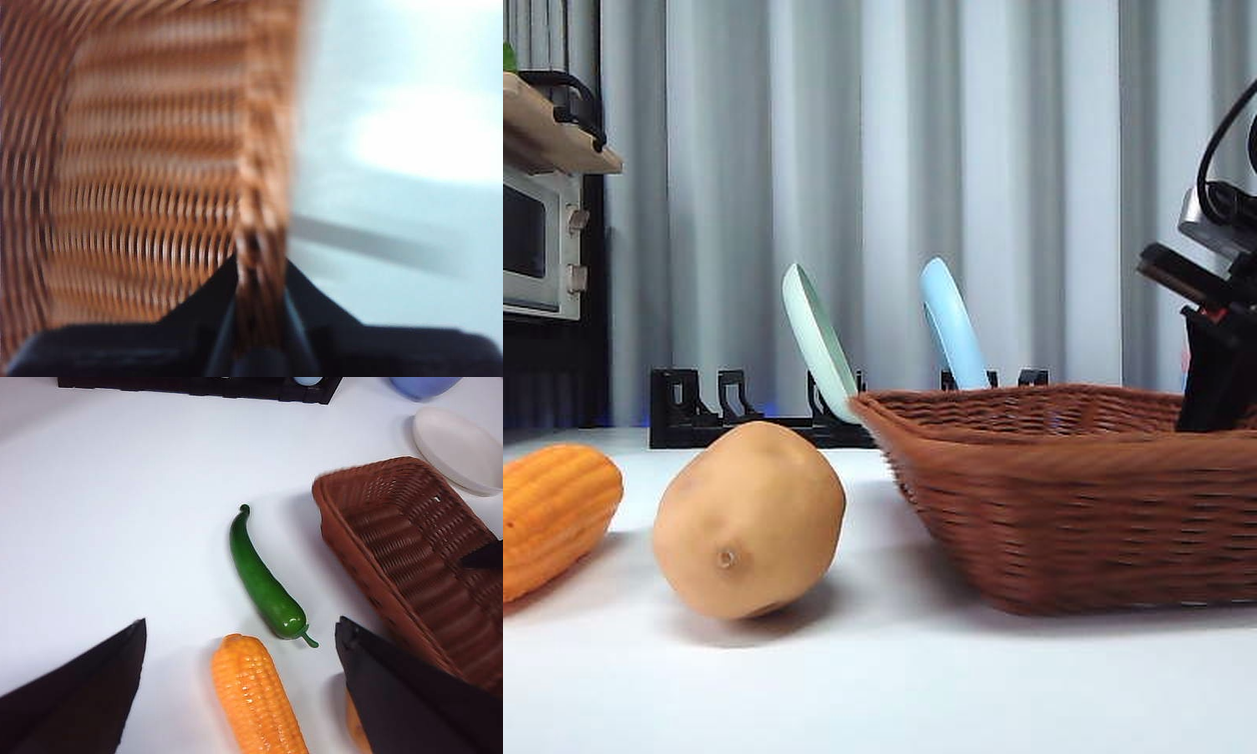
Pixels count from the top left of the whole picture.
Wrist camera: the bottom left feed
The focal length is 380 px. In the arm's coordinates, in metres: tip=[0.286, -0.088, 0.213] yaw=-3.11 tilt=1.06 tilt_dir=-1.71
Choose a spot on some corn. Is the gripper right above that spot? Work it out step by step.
Corn: pixel (257, 695)
Spot straight below the gripper: (166, 751)
Offset right in the image ~ 0.053 m
Offset up in the image ~ 0.028 m
Image right, in the arm's axes = (cos(yaw), sin(yaw)) = (cos(-3.11), sin(-3.11)) = (-1.000, -0.032)
Image up, in the arm's axes = (-sin(yaw), cos(yaw)) = (0.032, -1.000)
Move = offset right * image right + offset up * image up = 0.053 * (-1.000, -0.032) + 0.028 * (0.032, -1.000) = (-0.052, -0.030) m
Target = tip + move = (0.286, -0.088) + (-0.052, -0.030) = (0.234, -0.118) m
Length of the move = sqrt((-0.052)**2 + (-0.030)**2) = 0.060 m
Lined up (within 0.02 m)? 0.060 >= 0.02, so no
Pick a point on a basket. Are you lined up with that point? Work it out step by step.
Basket: pixel (410, 554)
Spot straight below the gripper: (166, 751)
Offset right in the image ~ 0.253 m
Offset up in the image ~ 0.216 m
Image right, in the arm's axes = (cos(yaw), sin(yaw)) = (cos(-3.11), sin(-3.11)) = (-1.000, -0.032)
Image up, in the arm's axes = (-sin(yaw), cos(yaw)) = (0.032, -1.000)
Move = offset right * image right + offset up * image up = 0.253 * (-1.000, -0.032) + 0.216 * (0.032, -1.000) = (-0.246, -0.224) m
Target = tip + move = (0.286, -0.088) + (-0.246, -0.224) = (0.040, -0.312) m
Length of the move = sqrt((-0.246)**2 + (-0.224)**2) = 0.333 m
Lined up (within 0.02 m)? 0.333 >= 0.02, so no
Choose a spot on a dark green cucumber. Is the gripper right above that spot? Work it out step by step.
Dark green cucumber: pixel (262, 582)
Spot straight below the gripper: (166, 751)
Offset right in the image ~ 0.066 m
Offset up in the image ~ 0.138 m
Image right, in the arm's axes = (cos(yaw), sin(yaw)) = (cos(-3.11), sin(-3.11)) = (-1.000, -0.032)
Image up, in the arm's axes = (-sin(yaw), cos(yaw)) = (0.032, -1.000)
Move = offset right * image right + offset up * image up = 0.066 * (-1.000, -0.032) + 0.138 * (0.032, -1.000) = (-0.062, -0.140) m
Target = tip + move = (0.286, -0.088) + (-0.062, -0.140) = (0.224, -0.228) m
Length of the move = sqrt((-0.062)**2 + (-0.140)**2) = 0.153 m
Lined up (within 0.02 m)? 0.153 >= 0.02, so no
